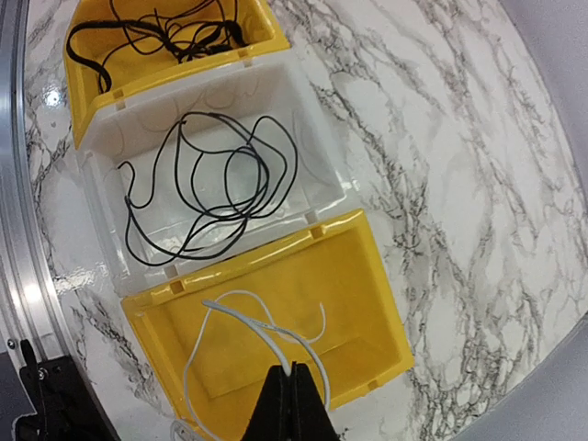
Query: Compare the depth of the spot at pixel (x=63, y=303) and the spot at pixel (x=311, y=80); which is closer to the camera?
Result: The spot at pixel (x=63, y=303).
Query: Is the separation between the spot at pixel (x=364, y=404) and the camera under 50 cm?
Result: Yes.
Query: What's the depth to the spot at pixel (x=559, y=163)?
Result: Approximately 35.0 cm.
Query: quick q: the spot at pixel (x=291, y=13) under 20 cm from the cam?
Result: No.
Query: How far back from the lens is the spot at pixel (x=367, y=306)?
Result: Approximately 21.2 cm.
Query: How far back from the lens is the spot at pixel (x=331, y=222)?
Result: Approximately 19.2 cm.
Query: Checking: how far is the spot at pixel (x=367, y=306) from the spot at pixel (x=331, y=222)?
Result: Approximately 6.9 cm.
